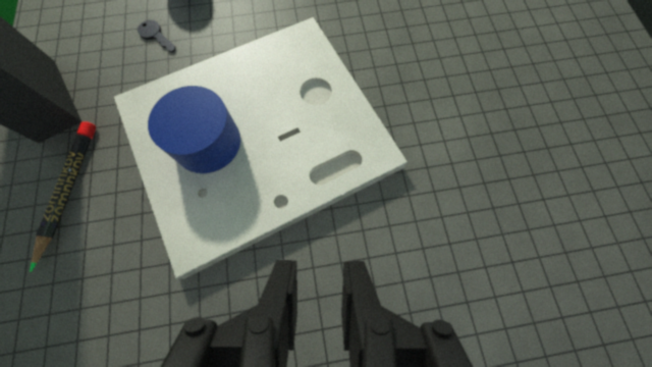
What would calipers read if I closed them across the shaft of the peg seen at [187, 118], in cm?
4.8
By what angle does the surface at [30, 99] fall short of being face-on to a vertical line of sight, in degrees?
90
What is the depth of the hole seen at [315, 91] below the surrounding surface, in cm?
0.4
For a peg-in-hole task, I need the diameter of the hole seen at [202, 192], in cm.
0.7
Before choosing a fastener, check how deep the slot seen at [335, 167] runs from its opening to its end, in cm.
0.6
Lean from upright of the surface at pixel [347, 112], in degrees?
90
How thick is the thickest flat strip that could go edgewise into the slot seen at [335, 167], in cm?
1.5
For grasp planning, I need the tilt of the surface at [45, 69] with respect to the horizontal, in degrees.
90
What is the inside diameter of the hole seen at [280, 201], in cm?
1.0
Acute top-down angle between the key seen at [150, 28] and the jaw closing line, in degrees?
51
